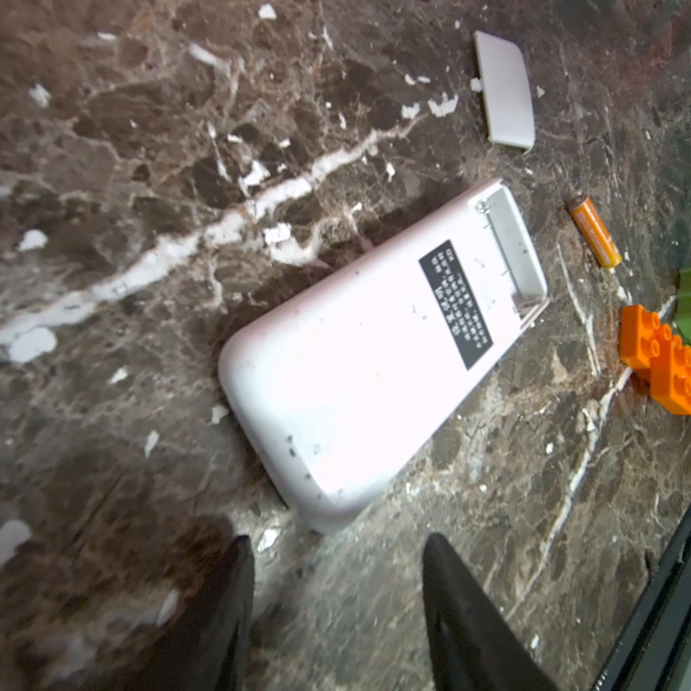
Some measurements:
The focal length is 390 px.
**Question:** Robot, how far forward along the gripper's axis is the loose white compartment cover at [506, 90] from your fingertips (cm)? Leave out the unit.
**Answer:** 15

**Question:** How much should the hand move in the plane normal to the approach direction to point right at the remote control at [385, 358] (cm)? Leave out the unit. Count right and up as positive.
**Answer:** (+2, +3)

**Question:** sideways and vertical correction to aim the gripper at the loose white compartment cover at [506, 90] (cm)? Leave out the unit. Count right and up as positive.
**Answer:** (+8, +10)

**Question:** the depth at the remote control at [385, 358] (cm)? Leave out the unit.
**Answer:** 11

